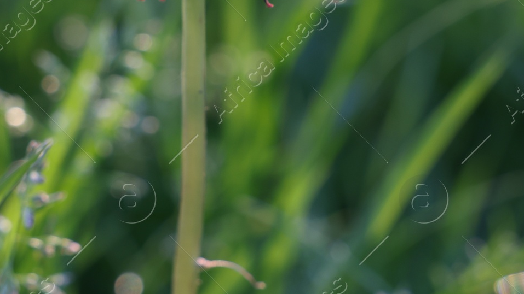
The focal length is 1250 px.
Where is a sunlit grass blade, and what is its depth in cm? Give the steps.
Position in the image: (432, 142)
Edges: (367, 236), (502, 48)
Apparent span = √((502 − 367)² + (236 − 48)²) = 231 px
True span ≈ 5.1 cm
Distance = focal length × true span / apparent span = 1250 × 5.1 / 231 = 27.6 cm
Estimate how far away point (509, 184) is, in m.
0.353
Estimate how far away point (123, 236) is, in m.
0.312
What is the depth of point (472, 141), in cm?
36.8
